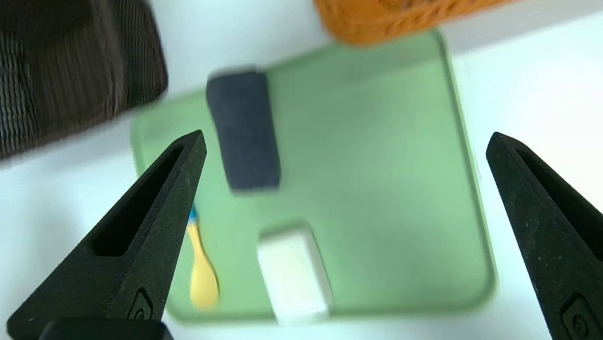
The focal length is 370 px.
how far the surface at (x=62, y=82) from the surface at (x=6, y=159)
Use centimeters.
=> Around 14.3 centimeters.
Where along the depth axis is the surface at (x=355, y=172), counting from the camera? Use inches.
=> Around 14.5 inches.
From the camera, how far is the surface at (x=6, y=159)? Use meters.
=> Around 0.439 meters.
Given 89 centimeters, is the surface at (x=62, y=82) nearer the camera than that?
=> Yes.
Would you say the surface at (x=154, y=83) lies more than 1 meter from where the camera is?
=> No.
